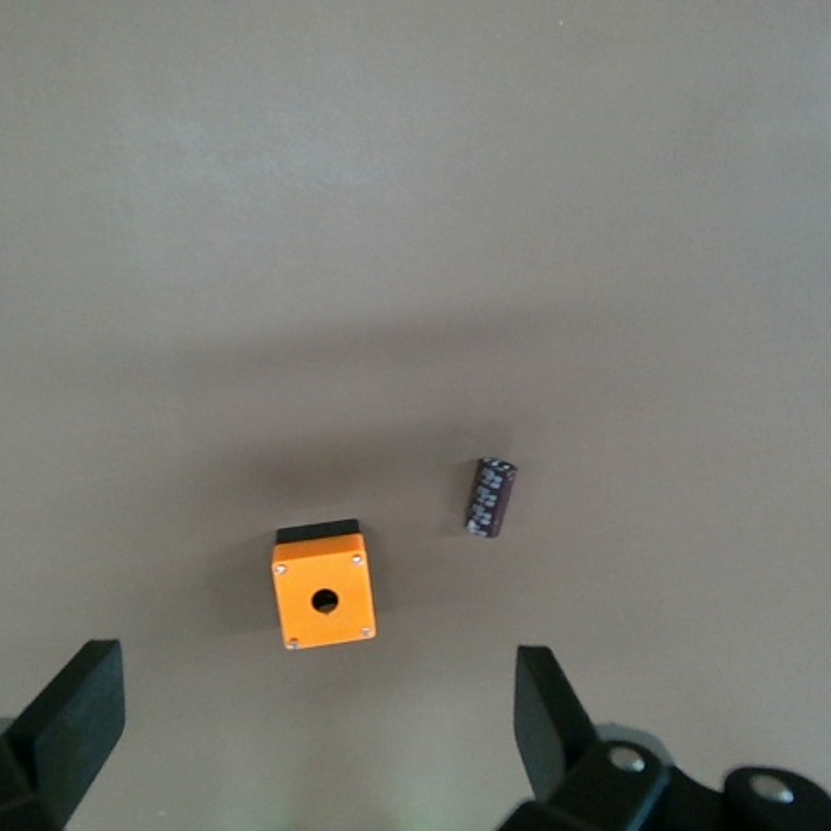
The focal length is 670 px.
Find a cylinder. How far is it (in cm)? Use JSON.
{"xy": [489, 496], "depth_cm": 55.4}
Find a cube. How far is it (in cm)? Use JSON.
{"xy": [324, 591], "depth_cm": 53.6}
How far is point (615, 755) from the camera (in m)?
0.107
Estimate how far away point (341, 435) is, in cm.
55.5
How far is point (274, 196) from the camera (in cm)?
50.1
